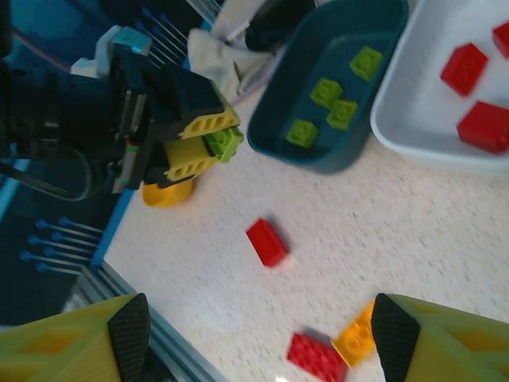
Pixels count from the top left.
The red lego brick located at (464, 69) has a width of 4 centimetres.
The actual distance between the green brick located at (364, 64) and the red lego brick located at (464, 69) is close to 12 centimetres.
